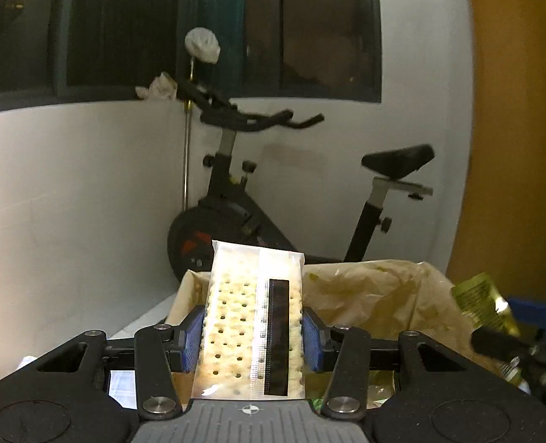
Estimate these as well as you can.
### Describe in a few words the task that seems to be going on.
Packing or unpacking a bag

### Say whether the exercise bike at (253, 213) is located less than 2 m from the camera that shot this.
Yes.

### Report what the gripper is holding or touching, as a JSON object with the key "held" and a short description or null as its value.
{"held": "clear package of small pale yellow round pieces with a black stripe"}

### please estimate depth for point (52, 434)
0.038 m.

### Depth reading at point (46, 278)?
0.865 m.

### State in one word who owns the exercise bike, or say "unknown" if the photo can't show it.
Unknown

